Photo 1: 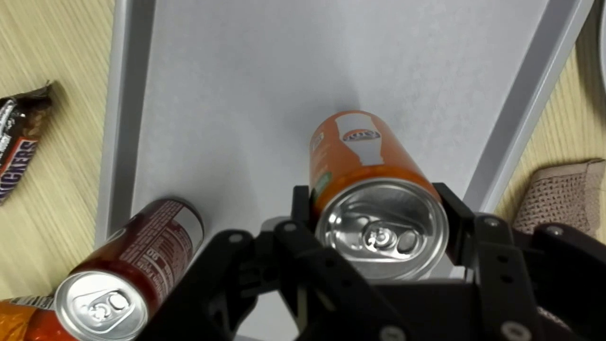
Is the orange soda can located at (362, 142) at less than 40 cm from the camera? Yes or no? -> yes
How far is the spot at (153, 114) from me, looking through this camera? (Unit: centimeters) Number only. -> 27.1
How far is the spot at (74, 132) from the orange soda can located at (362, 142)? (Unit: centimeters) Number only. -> 24.4
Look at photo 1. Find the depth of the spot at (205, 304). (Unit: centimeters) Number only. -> 8.7
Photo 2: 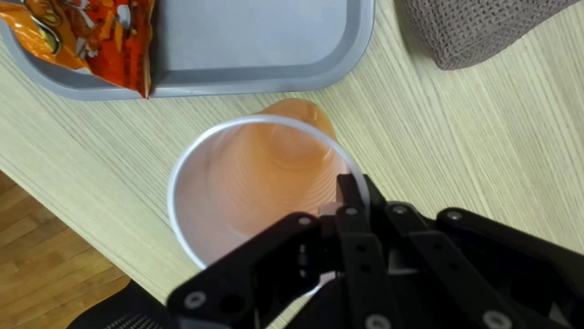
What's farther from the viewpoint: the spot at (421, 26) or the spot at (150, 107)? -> spot at (150, 107)
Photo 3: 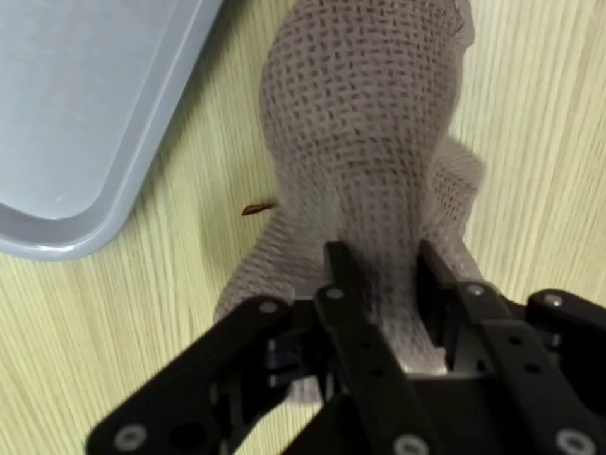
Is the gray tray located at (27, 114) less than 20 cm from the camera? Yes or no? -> no
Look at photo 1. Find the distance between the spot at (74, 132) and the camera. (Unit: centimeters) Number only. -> 28.0
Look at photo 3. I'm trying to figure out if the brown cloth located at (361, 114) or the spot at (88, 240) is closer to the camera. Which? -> brown cloth located at (361, 114)
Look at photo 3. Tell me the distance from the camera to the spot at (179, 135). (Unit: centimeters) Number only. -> 24.8
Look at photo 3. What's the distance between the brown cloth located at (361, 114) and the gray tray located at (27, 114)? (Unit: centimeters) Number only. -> 18.9
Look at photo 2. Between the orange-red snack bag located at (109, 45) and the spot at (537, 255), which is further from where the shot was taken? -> orange-red snack bag located at (109, 45)
